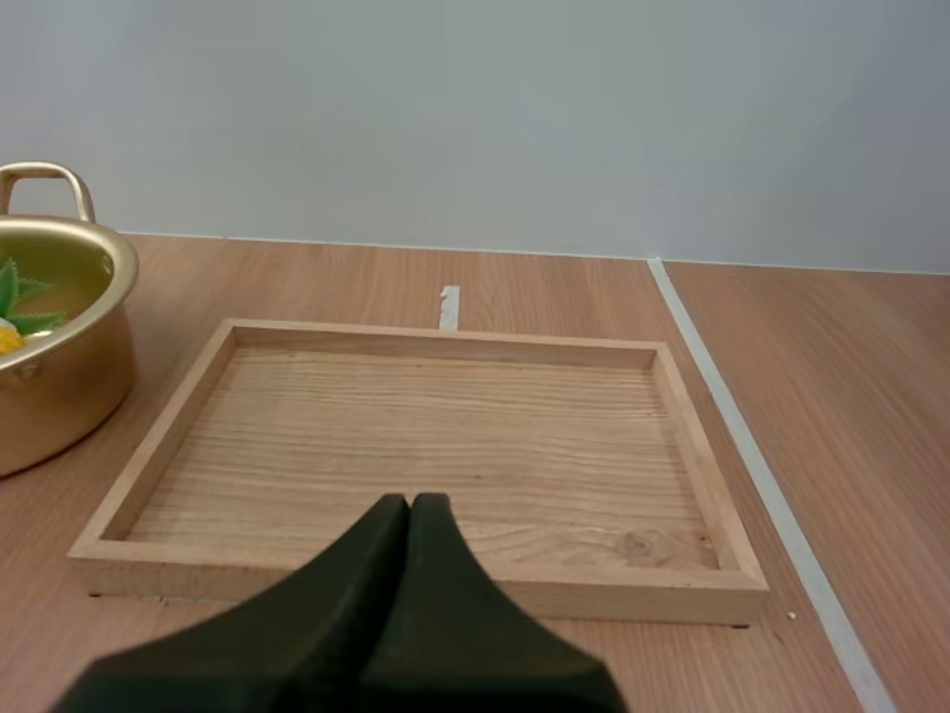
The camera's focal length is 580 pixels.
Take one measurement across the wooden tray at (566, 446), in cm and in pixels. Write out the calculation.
True size ≈ 25.9 cm
Edges: (134, 454), (723, 484)
Size in the image = √((723 - 134)² + (484 - 454)²) = 590 px
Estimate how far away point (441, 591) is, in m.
0.07
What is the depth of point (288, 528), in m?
0.24
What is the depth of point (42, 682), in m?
0.20
